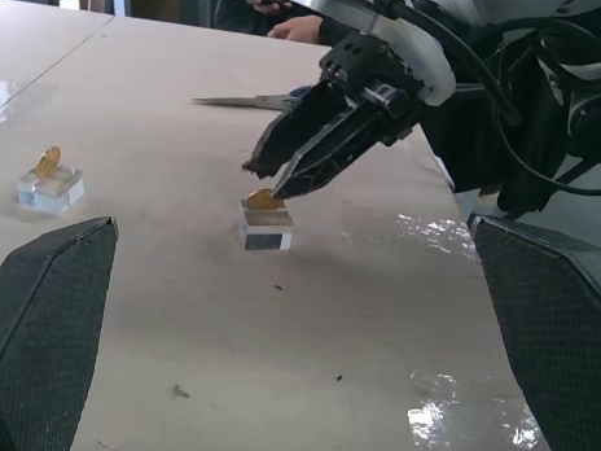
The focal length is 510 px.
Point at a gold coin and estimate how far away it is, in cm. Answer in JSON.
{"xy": [48, 163], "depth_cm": 32.5}
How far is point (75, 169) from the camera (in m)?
0.34
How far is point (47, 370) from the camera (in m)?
0.07
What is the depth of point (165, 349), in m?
0.24
